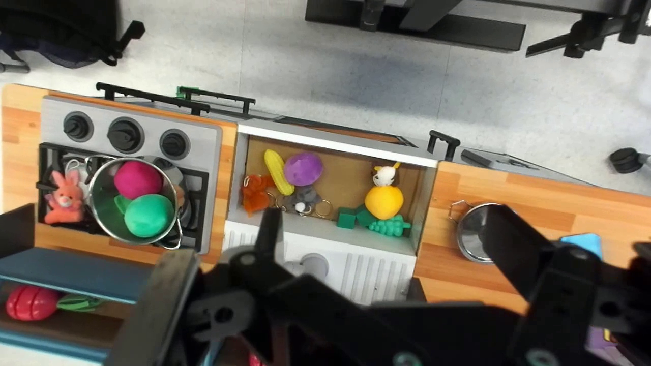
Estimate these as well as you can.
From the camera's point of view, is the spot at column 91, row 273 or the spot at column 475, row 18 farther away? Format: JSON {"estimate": "spot at column 475, row 18"}
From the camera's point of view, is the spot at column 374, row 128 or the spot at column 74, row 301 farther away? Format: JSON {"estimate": "spot at column 374, row 128"}
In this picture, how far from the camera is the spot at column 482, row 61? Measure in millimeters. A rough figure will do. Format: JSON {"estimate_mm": 1050}
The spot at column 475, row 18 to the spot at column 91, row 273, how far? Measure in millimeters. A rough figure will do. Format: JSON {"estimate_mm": 1053}
